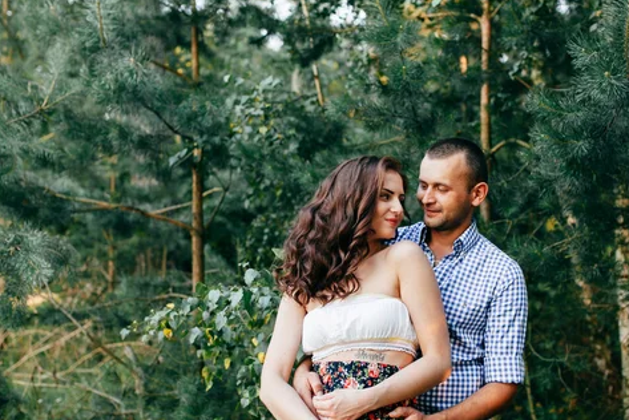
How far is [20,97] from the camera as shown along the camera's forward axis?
14.0ft

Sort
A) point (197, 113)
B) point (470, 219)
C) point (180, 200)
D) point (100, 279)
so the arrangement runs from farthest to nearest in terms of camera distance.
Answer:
point (100, 279) > point (180, 200) > point (197, 113) > point (470, 219)

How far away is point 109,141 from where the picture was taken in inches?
179

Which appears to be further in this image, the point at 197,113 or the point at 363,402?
the point at 197,113

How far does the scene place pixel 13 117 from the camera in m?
4.08

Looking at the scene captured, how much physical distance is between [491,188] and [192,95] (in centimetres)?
187

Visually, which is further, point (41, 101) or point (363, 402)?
point (41, 101)

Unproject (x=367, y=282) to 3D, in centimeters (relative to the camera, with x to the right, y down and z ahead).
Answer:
(16, 22, 214)

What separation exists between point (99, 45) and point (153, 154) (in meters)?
0.83

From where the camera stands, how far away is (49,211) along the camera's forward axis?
440cm

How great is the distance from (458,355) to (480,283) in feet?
0.81

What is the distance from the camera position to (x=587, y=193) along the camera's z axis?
3066 mm

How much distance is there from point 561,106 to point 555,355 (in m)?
2.70

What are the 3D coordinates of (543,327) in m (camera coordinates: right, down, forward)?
(1.65, 0.85, 5.04)

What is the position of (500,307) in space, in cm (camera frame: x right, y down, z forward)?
(60, 31, 225)

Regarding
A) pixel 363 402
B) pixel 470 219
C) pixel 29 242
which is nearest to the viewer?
pixel 363 402

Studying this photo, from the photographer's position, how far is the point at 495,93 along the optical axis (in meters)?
4.20

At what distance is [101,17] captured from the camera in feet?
13.2

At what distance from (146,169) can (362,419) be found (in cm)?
342

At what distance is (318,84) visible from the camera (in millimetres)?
5013

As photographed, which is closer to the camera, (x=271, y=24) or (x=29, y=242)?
(x=29, y=242)

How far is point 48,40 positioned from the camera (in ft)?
16.2

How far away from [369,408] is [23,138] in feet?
9.36
